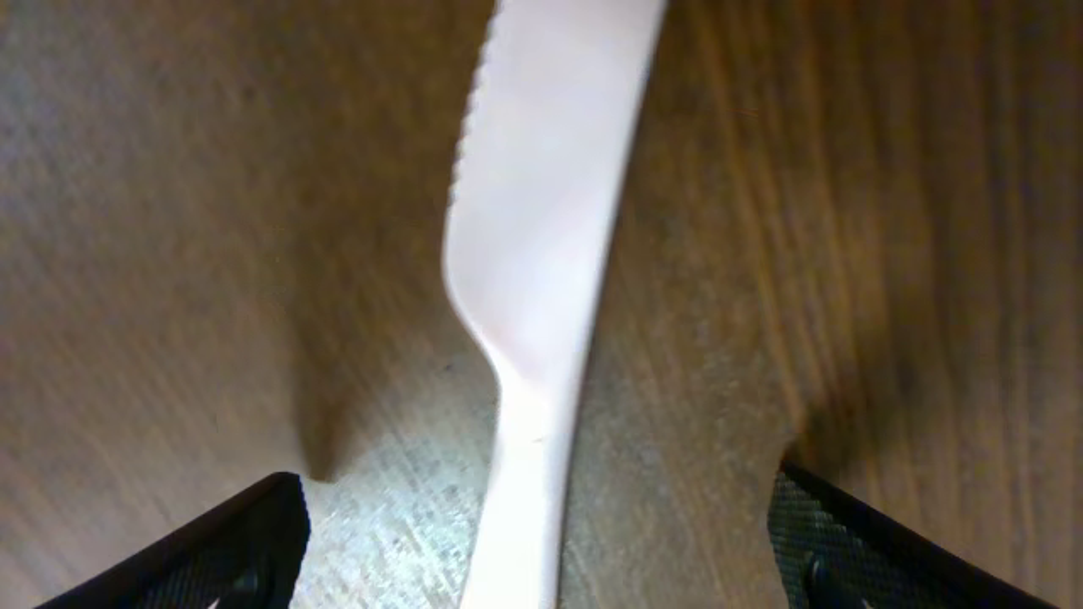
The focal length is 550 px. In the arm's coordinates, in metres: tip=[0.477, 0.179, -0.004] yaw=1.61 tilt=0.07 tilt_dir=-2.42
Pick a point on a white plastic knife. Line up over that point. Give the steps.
White plastic knife: pixel (569, 48)
Where the gripper would land: (538, 484)
Offset right in the image ≈ 0.004 m
Offset up in the image ≈ 0.072 m
Image right, in the arm's axes = (cos(yaw), sin(yaw)) = (cos(1.61), sin(1.61)) = (-0.039, 0.999)
Image up, in the arm's axes = (-sin(yaw), cos(yaw)) = (-0.999, -0.039)
Move = offset right × image right + offset up × image up = 0.004 × (-0.039, 0.999) + 0.072 × (-0.999, -0.039) = (-0.072, 0.001) m
Target = tip + move = (0.477, 0.179) + (-0.072, 0.001) = (0.405, 0.180) m
Distance to move = √((-0.072)² + 0.001²) = 0.072 m
Lined up already (within 0.02 m)? 0.072 ≥ 0.02, so no
